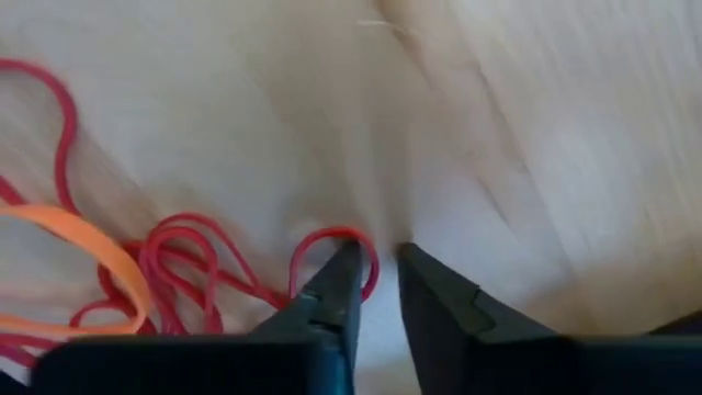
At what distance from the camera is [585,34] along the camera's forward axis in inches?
3.19

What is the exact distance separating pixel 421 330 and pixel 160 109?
3.25 inches

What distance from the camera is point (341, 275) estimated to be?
7.8 centimetres

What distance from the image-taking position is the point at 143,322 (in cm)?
10.2

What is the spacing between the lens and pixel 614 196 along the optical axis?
0.322ft

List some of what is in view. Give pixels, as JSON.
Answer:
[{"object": "orange band", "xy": [83, 237]}]

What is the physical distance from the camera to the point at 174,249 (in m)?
0.098

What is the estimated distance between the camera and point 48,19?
7.8cm

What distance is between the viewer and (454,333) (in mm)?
66

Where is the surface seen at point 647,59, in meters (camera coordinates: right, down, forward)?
(0.070, -0.032, 0.083)

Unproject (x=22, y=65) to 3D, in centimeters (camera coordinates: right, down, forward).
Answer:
(-7.4, -3.0, 8.1)

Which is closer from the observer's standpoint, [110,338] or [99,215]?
[110,338]

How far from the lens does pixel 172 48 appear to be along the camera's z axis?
8.1 centimetres

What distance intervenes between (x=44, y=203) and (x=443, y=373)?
0.107 meters

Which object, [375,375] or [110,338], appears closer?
[110,338]

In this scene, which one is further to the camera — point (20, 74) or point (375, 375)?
point (375, 375)

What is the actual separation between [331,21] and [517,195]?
0.216ft

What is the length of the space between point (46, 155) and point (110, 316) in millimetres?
50
